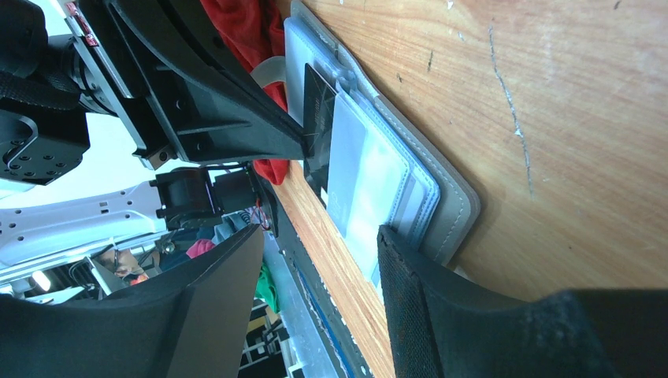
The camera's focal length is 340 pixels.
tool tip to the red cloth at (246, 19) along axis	15.3 centimetres.
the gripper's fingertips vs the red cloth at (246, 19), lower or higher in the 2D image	Lower.
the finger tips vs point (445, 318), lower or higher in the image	Higher.
